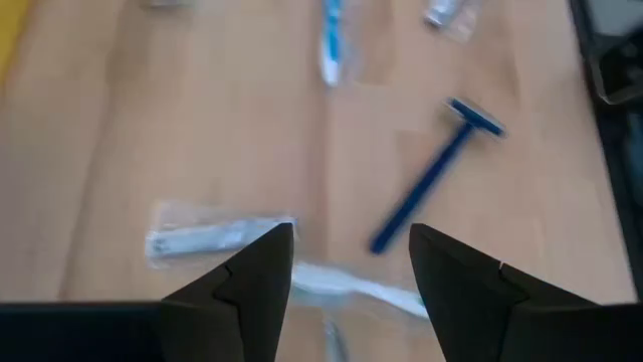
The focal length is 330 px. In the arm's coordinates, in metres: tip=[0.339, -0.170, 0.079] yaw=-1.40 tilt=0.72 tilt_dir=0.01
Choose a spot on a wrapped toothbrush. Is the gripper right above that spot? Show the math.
Wrapped toothbrush: at (352, 290)
Spot straight below the gripper: (326, 264)
Gap right in the image ≈ 0.013 m
Gap up in the image ≈ -0.013 m
Image right, in the arm's axes = (cos(yaw), sin(yaw)) = (cos(-1.40), sin(-1.40)) = (0.170, -0.985)
Image up, in the arm's axes = (-sin(yaw), cos(yaw)) = (0.985, 0.170)
Move = gap right × image right + gap up × image up = 0.013 × (0.170, -0.985) + (-0.013) × (0.985, 0.170) = (-0.011, -0.015) m
Goal = tip + move = (0.339, -0.170) + (-0.011, -0.015) = (0.328, -0.185) m
Length of the move = √((-0.011)² + (-0.015)²) = 0.019 m
Lined up (within 0.02 m)? 0.019 < 0.02, so yes
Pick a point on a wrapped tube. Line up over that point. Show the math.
Wrapped tube: at (206, 236)
Spot straight below the gripper: (326, 264)
Gap right in the image ≈ -0.064 m
Gap up in the image ≈ 0.014 m
Image right, in the arm's axes = (cos(yaw), sin(yaw)) = (cos(-1.40), sin(-1.40)) = (0.170, -0.985)
Image up, in the arm's axes = (-sin(yaw), cos(yaw)) = (0.985, 0.170)
Move = gap right × image right + gap up × image up = -0.064 × (0.170, -0.985) + 0.014 × (0.985, 0.170) = (0.003, 0.065) m
Goal = tip + move = (0.339, -0.170) + (0.003, 0.065) = (0.342, -0.105) m
Length of the move = √(0.003² + 0.065²) = 0.065 m
Lined up before moving (within 0.02 m)? 0.065 ≥ 0.02, so no
